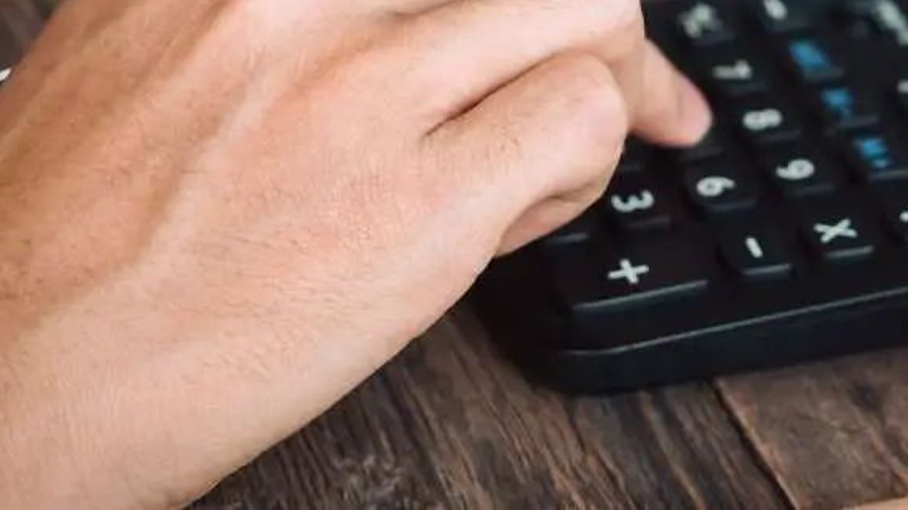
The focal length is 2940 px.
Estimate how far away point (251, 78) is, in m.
0.42
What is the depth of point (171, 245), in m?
0.41
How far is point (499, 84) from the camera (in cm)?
42.8
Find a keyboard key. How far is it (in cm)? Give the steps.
Pixel: (629, 275)
Opposite edges: (559, 285), (706, 267)
Size in pixels = sqrt((706 - 559)^2 + (285 - 267)^2) = 148 px
Real size ≈ 2.2 cm
Depth = focal length * real size / size in pixels = 2940 * 2.2 / 148 = 43.7 cm
